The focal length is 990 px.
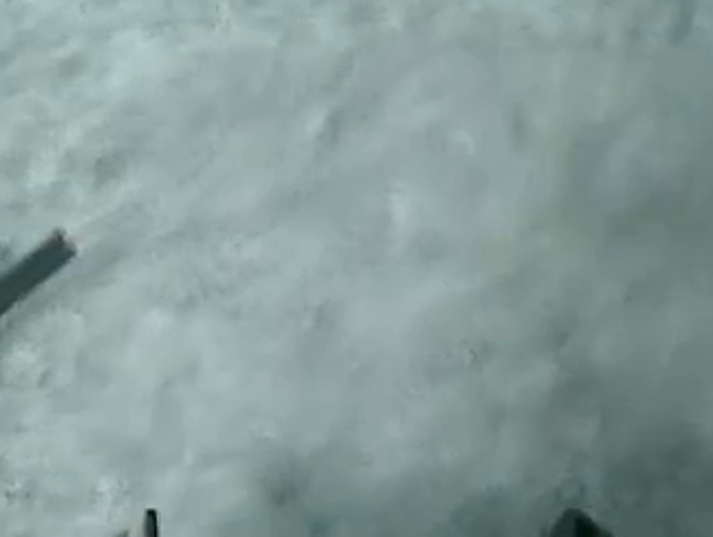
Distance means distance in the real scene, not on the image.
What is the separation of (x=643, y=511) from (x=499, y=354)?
3.2 centimetres

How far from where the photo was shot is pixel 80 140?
0.190 meters

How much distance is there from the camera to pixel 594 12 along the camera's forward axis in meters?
0.187

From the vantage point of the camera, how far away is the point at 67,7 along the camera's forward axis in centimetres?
20.3

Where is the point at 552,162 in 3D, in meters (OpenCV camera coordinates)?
(0.033, -0.018, 0.176)

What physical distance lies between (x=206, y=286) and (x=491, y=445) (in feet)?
0.185

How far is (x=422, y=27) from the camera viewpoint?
190mm

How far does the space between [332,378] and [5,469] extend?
0.059 meters

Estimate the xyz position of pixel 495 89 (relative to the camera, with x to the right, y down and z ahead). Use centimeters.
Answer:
(2.4, -3.1, 18.3)

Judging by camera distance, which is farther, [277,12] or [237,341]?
[277,12]

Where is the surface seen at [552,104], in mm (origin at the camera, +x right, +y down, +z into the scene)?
(34, -28, 181)

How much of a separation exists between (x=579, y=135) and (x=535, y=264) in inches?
0.97

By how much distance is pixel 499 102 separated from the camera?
182 mm

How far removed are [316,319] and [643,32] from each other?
76 mm

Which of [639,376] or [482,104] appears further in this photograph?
[482,104]

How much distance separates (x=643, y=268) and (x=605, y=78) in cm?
3.6

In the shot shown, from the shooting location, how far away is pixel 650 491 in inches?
6.03

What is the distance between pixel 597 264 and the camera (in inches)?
6.62

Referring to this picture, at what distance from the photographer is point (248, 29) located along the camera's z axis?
0.195m

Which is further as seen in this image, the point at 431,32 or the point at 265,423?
the point at 431,32

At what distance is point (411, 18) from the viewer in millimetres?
192
